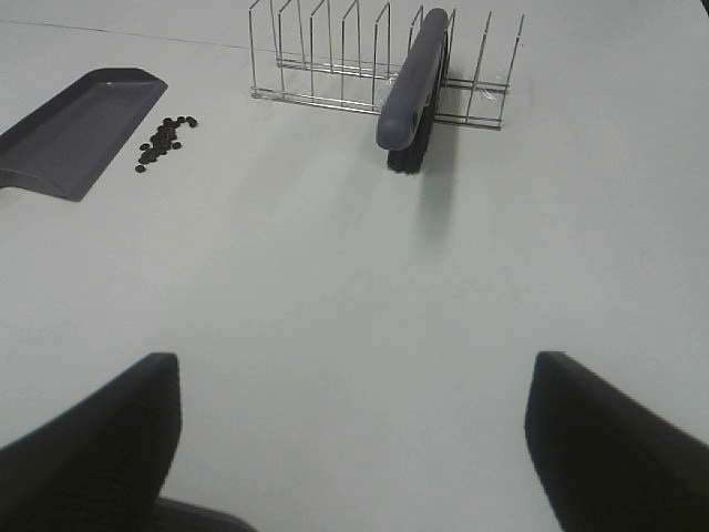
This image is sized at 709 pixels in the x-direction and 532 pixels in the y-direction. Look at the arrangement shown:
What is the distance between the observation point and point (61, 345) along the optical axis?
1.392ft

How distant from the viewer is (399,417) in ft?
1.265

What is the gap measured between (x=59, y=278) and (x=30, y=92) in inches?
12.68

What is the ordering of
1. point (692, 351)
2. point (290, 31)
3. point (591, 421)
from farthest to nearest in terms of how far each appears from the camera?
point (290, 31) → point (692, 351) → point (591, 421)

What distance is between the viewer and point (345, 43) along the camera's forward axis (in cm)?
76.4

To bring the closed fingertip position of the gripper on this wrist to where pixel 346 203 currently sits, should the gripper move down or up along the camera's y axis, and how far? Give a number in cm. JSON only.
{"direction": "up", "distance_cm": 7.3}

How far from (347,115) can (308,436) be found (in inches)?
15.36

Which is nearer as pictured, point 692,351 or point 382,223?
point 692,351

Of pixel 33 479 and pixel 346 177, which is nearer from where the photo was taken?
pixel 33 479

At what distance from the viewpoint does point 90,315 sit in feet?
1.456

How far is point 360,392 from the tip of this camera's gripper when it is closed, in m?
0.288

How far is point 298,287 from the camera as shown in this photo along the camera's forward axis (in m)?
0.464

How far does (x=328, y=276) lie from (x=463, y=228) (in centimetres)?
13.7

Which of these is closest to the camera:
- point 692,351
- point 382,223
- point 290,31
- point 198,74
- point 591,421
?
point 591,421

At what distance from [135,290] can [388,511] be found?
265 mm

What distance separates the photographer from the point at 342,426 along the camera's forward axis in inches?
15.00

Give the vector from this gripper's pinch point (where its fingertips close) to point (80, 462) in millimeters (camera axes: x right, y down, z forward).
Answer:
(-39, -1, -42)

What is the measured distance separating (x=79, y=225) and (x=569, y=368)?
50.4 cm

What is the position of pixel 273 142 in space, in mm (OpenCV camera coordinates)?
(-90, -114, 608)

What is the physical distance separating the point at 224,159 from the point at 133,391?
20.19 inches

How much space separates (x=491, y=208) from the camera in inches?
20.99

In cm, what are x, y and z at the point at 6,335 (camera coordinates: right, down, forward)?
(-26.8, 6.8, 43.0)

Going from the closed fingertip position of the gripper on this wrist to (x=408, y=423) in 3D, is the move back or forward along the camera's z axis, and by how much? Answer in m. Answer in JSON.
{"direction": "forward", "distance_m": 0.262}

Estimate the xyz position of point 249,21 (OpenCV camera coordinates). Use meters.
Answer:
(-0.147, -0.313, 0.777)

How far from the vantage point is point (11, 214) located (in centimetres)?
52.4

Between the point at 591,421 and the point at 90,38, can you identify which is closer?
the point at 591,421

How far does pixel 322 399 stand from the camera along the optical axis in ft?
1.293
